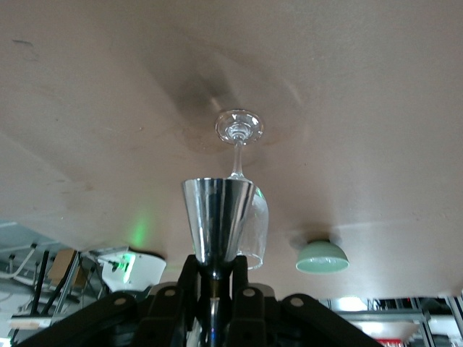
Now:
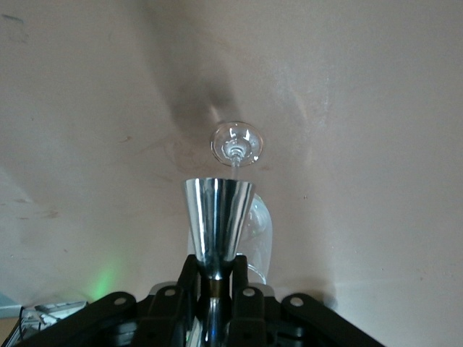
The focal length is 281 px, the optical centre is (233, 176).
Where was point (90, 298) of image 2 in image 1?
[131, 243]
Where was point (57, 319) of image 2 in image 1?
[108, 261]
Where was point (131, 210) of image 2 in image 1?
[153, 181]
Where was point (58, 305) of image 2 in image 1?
[107, 250]
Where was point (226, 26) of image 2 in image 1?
[216, 31]
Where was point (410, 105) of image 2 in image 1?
[401, 84]
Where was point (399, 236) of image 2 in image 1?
[395, 189]
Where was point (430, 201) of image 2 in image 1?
[423, 161]
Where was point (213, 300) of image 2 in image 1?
moved
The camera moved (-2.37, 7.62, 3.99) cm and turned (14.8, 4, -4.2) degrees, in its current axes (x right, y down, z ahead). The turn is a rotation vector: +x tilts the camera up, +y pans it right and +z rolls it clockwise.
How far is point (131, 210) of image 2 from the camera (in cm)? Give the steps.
Match in image 1: (153, 181)
Lens distortion: small
With the camera's turn undone = (153, 181) rotated by (-14.8, -4, 4.2) degrees = (125, 249)
Shift in y = 249 − 210 = 39 px
Pixels from centre = 249 − 176 = 73 px
Depth = (focal length × move down − pixels from centre × move ahead) ÷ shift = (281 × 7.62 − 73 × 3.99) ÷ 39 = (2141.22 − 291.27) ÷ 39 = 1849.95 ÷ 39 = 47.4 cm
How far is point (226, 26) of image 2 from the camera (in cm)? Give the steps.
Match in image 1: (216, 31)
Lens distortion: small
With the camera's turn undone = (216, 31) rotated by (-14.8, -4, 4.2) degrees = (206, 112)
Shift in y = 112 − 26 = 86 px
Pixels from centre = 112 − 176 = -64 px
Depth = (focal length × move down − pixels from centre × move ahead) ÷ shift = (281 × 7.62 − (-64) × 3.99) ÷ 86 = (2141.22 − (-255.36)) ÷ 86 = 2396.58 ÷ 86 = 27.9 cm
